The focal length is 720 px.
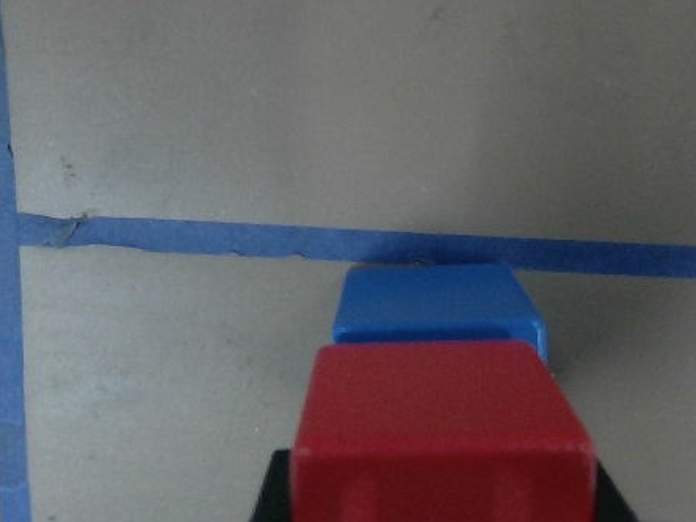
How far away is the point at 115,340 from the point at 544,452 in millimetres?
148

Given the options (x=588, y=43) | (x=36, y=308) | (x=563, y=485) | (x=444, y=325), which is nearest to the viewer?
(x=563, y=485)

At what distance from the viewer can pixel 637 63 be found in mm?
196

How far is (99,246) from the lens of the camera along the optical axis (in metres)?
0.218

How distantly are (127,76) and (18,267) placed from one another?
6.7cm

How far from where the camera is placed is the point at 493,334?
0.166 meters

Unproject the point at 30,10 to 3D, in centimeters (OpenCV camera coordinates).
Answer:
(-8.8, -7.0, 20.2)

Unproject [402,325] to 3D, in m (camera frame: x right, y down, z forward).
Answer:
(0.013, 0.015, 0.168)

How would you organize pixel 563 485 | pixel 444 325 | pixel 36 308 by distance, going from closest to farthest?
1. pixel 563 485
2. pixel 444 325
3. pixel 36 308

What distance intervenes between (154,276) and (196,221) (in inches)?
0.85

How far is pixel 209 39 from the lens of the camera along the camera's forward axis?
0.660 feet

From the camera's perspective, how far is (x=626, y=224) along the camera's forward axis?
0.208 m

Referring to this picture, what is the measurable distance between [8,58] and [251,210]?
0.080 metres

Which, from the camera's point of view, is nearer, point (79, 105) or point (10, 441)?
point (79, 105)

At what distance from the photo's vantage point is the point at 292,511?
125 millimetres

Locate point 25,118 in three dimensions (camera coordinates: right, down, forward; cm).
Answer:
(-9.2, -4.1, 21.0)

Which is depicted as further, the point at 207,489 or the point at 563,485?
the point at 207,489

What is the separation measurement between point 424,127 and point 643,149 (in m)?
0.063

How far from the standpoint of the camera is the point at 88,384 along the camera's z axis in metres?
0.230

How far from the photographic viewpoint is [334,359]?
6.16 inches

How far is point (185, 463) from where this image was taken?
0.772 ft

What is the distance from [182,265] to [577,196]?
118 mm

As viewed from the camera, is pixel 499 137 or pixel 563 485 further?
pixel 499 137
